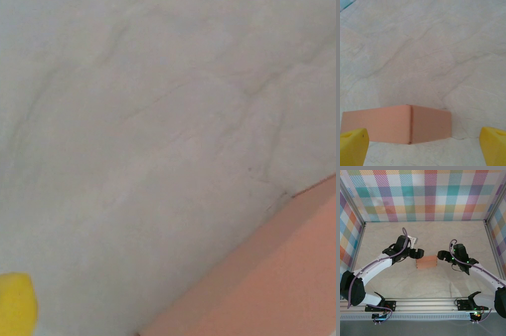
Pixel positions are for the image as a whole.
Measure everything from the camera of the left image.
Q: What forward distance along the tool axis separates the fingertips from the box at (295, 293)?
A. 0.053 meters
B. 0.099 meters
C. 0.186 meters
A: A. 0.053 meters
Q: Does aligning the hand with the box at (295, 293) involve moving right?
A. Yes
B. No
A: A. Yes
